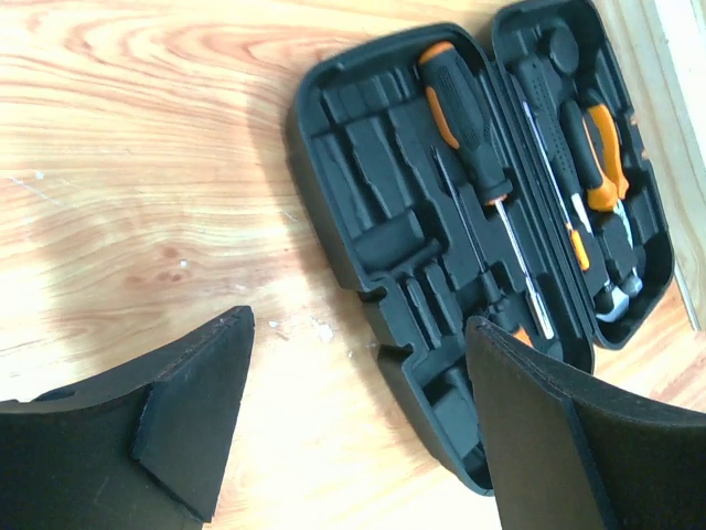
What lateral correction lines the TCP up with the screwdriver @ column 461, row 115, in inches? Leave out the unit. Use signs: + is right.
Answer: +2.2
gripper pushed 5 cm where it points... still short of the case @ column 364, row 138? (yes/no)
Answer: yes
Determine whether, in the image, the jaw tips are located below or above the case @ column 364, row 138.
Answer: below
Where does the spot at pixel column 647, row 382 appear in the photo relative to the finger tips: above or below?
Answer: below
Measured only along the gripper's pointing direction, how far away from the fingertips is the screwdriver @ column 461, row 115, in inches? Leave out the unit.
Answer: 5.8
